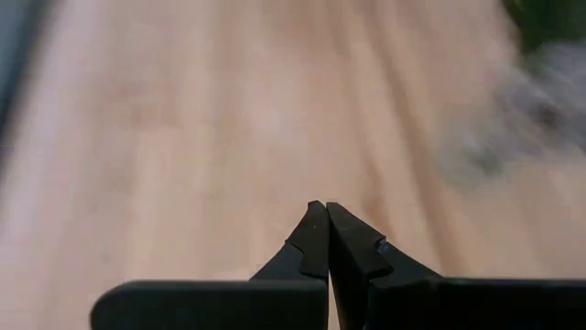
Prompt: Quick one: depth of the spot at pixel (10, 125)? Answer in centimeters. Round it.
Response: 40 cm.

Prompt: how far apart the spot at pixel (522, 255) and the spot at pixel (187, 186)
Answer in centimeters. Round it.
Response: 37 cm.

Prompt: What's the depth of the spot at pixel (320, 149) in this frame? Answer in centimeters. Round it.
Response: 36 cm.

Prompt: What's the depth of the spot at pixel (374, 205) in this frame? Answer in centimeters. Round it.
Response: 33 cm.

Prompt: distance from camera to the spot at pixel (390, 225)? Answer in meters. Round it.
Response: 0.32 m.

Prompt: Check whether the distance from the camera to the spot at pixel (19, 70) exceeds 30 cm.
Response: Yes.

